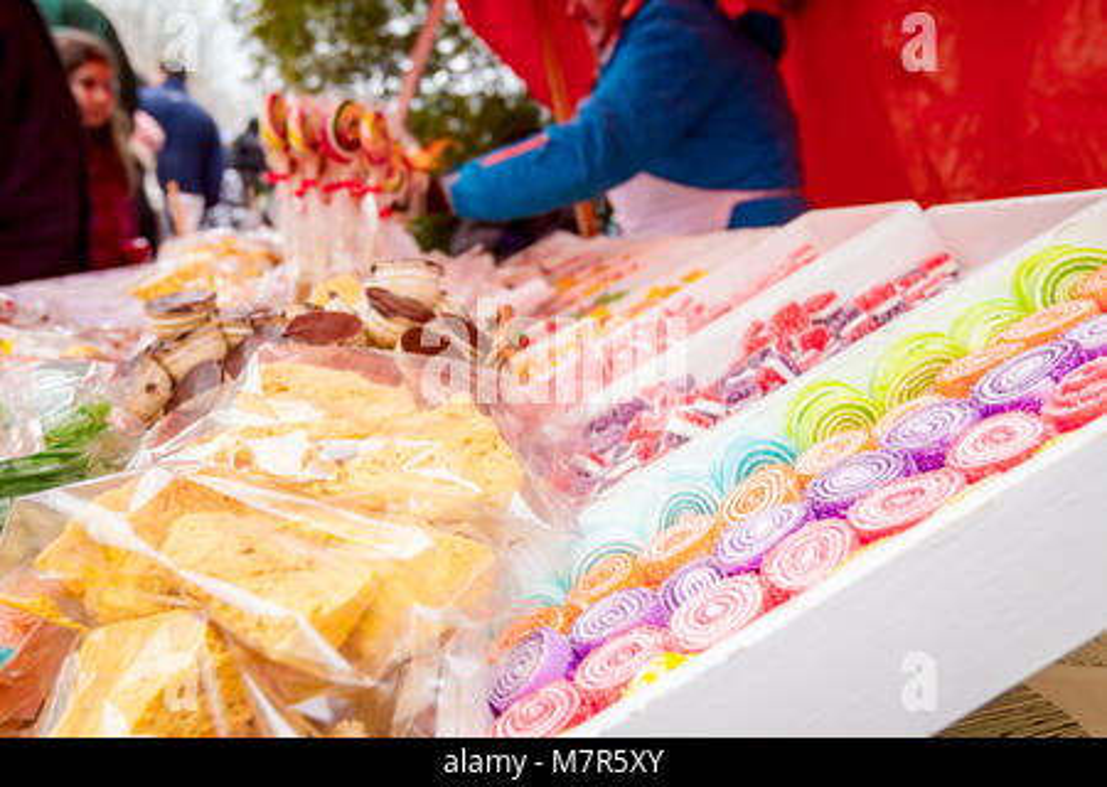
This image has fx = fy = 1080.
Tell me how far into the scene the person in red jacket at <104, 151> sits, measured from the camera. Answer: 3.98 m
